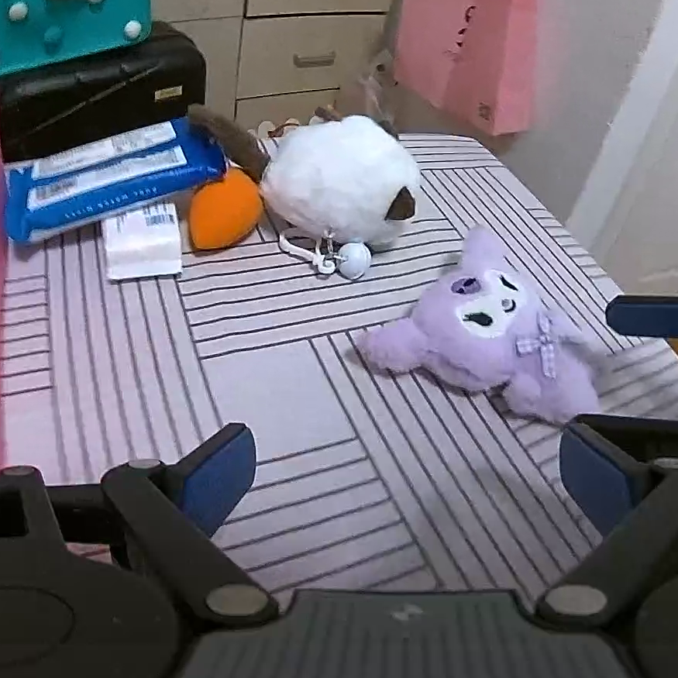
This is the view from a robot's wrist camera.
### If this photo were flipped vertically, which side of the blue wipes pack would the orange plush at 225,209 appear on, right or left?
Right

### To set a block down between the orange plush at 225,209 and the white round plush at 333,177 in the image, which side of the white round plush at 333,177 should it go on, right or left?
Left

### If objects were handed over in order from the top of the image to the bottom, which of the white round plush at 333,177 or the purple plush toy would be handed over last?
The purple plush toy

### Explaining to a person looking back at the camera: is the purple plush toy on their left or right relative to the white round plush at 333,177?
Left

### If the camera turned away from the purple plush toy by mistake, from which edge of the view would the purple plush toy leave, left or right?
Right

